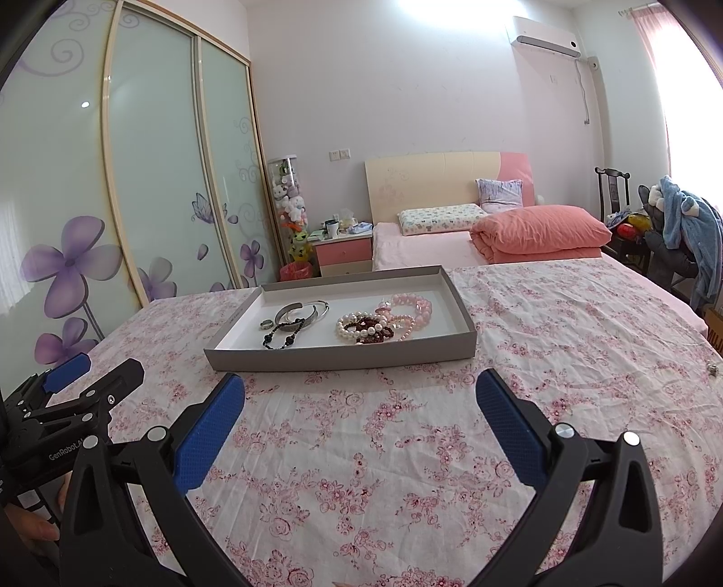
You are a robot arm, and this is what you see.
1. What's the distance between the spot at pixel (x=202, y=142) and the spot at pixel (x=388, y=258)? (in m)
1.38 m
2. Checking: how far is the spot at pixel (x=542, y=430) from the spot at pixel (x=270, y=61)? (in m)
2.91 m
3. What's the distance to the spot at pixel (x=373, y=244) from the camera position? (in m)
2.02 m
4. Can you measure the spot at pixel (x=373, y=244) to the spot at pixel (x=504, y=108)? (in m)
1.77 m
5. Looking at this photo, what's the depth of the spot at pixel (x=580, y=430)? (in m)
0.16 m
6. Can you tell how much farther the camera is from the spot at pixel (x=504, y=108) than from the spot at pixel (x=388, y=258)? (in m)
0.28 m
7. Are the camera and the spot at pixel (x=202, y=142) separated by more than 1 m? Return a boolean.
True
